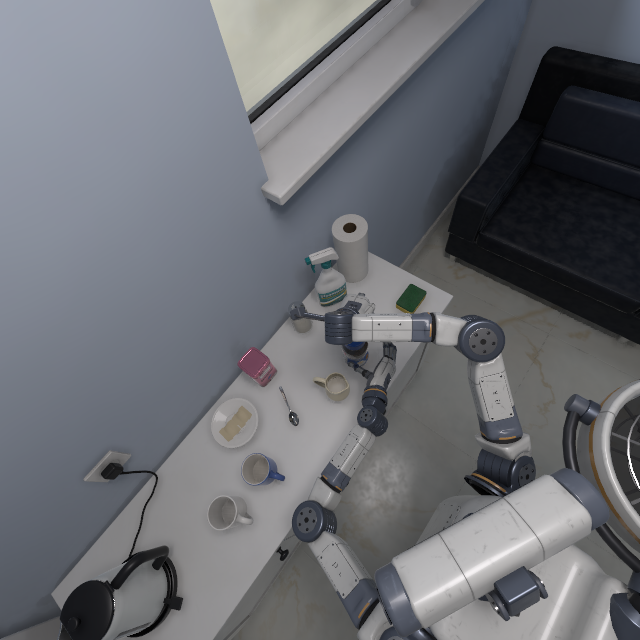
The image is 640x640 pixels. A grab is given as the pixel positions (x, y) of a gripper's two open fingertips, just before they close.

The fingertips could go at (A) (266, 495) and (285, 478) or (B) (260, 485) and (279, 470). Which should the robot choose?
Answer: B

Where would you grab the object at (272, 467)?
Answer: [[261, 487], [276, 461]]

